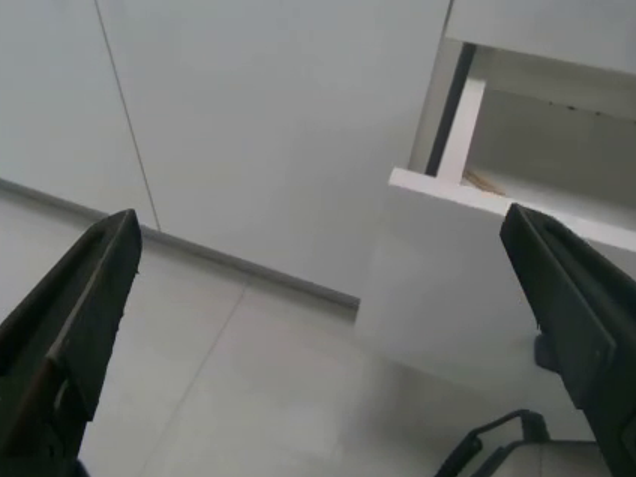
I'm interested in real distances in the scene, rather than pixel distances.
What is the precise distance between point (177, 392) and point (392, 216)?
566 millimetres

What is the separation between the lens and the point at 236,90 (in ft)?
1.88

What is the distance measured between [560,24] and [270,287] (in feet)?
1.99

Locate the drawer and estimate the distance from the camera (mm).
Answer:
(455, 278), 362 mm

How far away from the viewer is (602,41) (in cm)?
42.1

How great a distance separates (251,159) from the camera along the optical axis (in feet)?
2.10

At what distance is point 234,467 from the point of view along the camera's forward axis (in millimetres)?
701

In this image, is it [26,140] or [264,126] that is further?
[26,140]

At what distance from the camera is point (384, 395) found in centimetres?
78.1

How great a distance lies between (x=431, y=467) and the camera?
72.3 centimetres

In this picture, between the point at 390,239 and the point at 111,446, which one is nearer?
the point at 390,239

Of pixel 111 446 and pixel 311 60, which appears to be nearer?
pixel 311 60

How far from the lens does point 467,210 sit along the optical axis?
317 mm

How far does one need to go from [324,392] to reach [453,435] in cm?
20.1

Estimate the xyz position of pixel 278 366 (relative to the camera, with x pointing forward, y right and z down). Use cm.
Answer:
(80.1, -6.9, 20.6)

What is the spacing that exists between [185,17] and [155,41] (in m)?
0.06

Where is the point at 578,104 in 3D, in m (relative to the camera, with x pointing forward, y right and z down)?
(0.680, 0.339, -0.177)

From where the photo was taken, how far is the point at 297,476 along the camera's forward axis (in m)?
0.70
